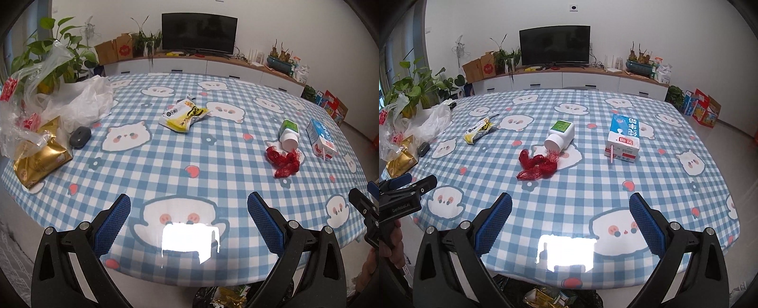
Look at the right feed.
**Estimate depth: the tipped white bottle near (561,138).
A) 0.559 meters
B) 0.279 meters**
B

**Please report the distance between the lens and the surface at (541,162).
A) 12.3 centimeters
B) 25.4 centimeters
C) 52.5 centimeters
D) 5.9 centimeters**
B

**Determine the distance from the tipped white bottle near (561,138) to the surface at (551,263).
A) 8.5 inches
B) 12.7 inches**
A

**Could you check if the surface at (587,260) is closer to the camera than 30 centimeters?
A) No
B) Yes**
B

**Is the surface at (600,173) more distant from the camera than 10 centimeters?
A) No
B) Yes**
B

